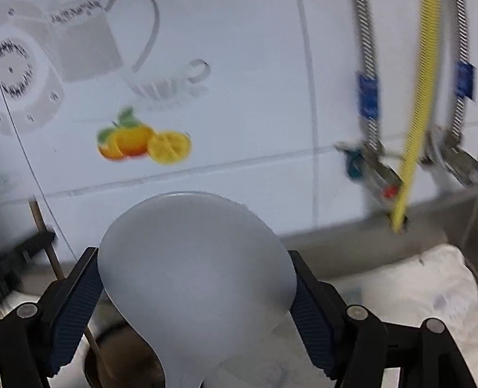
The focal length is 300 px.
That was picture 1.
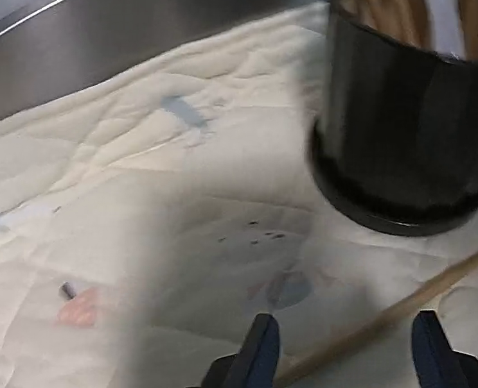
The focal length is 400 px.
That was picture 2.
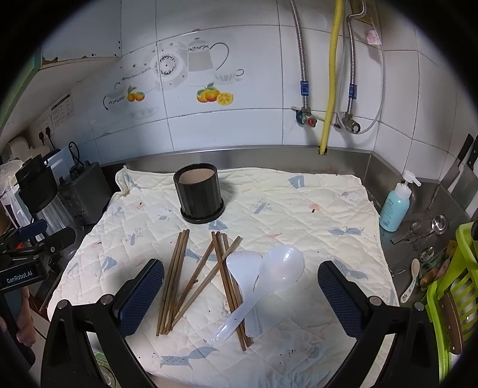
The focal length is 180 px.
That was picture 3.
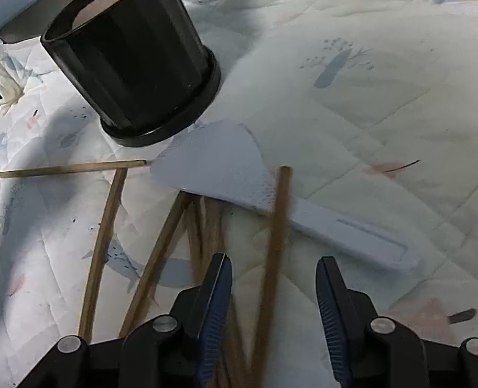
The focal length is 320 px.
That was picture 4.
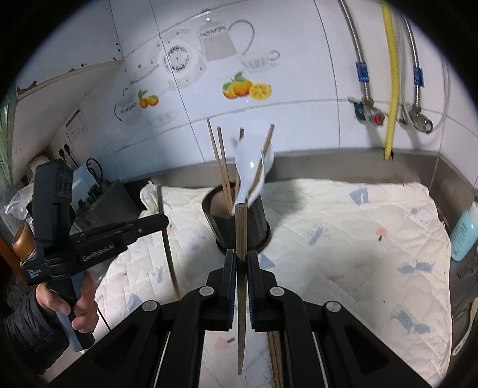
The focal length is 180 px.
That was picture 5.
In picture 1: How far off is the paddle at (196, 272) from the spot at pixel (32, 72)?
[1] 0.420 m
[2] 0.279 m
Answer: 2
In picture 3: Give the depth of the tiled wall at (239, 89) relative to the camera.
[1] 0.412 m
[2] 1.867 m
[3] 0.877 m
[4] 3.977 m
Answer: 1
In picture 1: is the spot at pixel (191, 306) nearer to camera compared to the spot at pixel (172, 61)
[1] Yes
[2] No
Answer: 1
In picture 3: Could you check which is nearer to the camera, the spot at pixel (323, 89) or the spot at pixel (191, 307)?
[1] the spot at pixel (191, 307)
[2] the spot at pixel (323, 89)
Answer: 1
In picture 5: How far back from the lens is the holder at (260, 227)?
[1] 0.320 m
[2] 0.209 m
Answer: 1
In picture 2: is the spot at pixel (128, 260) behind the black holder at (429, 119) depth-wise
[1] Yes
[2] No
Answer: 1
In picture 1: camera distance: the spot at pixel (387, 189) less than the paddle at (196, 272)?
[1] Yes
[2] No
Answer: 2
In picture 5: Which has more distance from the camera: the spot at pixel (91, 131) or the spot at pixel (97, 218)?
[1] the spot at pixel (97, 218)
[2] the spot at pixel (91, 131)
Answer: 2
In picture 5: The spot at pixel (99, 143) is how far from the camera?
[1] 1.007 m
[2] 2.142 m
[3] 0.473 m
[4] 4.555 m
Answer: 3
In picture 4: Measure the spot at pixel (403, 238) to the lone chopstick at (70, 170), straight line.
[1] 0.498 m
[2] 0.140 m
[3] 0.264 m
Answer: 3
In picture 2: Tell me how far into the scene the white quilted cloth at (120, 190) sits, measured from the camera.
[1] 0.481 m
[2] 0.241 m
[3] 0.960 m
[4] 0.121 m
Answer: 2
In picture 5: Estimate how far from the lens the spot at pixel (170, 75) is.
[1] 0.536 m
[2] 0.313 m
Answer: 2
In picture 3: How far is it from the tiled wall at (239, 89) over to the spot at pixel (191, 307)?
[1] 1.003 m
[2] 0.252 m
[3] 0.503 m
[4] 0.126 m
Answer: 3
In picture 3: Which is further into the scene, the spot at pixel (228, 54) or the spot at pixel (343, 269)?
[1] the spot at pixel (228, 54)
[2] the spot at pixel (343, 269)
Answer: 1
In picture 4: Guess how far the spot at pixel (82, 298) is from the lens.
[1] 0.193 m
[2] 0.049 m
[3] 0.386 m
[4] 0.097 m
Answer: 1
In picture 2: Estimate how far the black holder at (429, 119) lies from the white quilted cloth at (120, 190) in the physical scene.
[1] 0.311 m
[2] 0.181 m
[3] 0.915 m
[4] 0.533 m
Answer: 2
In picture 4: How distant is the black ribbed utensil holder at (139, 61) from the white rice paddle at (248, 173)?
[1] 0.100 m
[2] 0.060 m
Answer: 1
